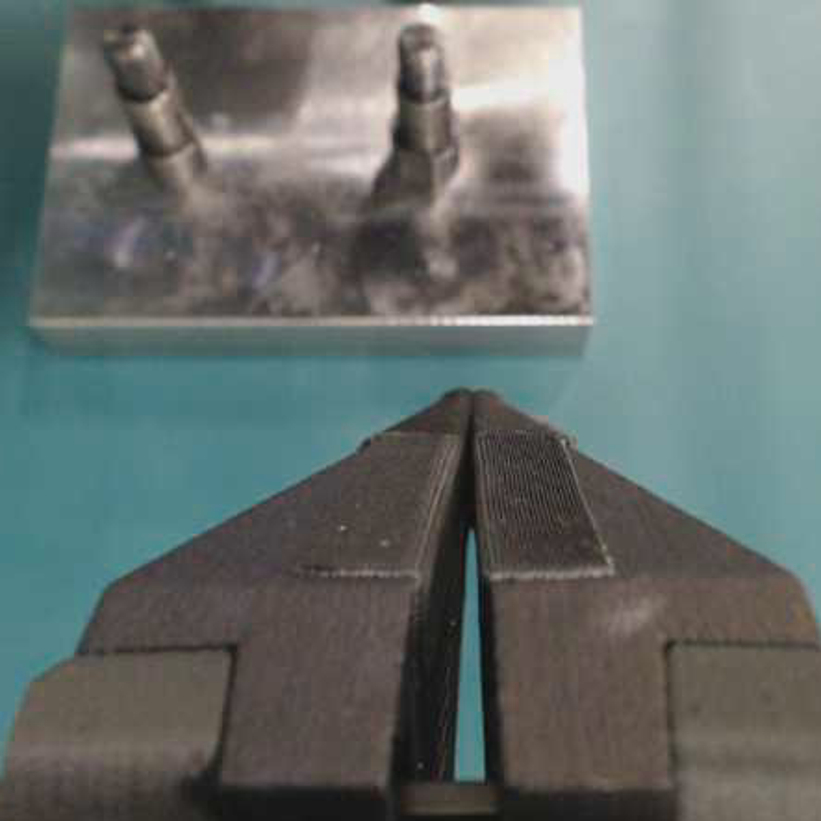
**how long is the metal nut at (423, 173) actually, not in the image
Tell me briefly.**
Measured along its longest side, the metal nut at (423, 173) is about 18 millimeters.

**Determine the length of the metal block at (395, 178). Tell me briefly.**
Measured along its longest side, the metal block at (395, 178) is about 145 millimeters.

